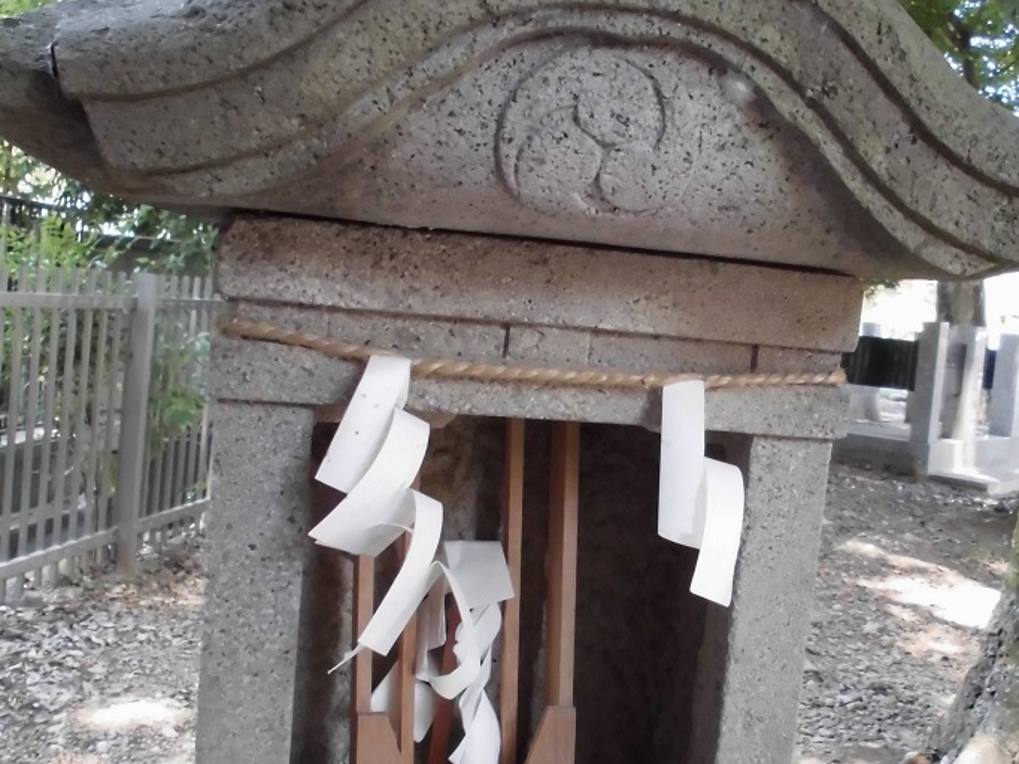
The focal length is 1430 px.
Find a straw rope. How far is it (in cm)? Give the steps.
Location: (528, 370)
Endpoints: (223, 329), (840, 384)
Size in the image = sqrt((840 - 223)**2 + (384 - 329)**2) = 619 px
True size ~ 44.9 cm
Distance = focal length * true size / size in the image = 1430 * 44.9 / 619 = 103.7 cm
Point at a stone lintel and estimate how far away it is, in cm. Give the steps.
Location: (536, 285)
Endpoints: (220, 257), (857, 312)
Size in the image = sqrt((857 - 220)**2 + (312 - 257)**2) = 639 px
True size ~ 47.0 cm
Distance = focal length * true size / size in the image = 1430 * 47.0 / 639 = 105.2 cm
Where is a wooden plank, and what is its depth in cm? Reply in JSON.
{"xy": [557, 648], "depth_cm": 123.0}
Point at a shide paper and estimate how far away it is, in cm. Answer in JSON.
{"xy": [424, 569], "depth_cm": 101.6}
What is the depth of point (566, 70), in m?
0.96
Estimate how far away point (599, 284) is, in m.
1.07
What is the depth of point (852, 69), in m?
0.96
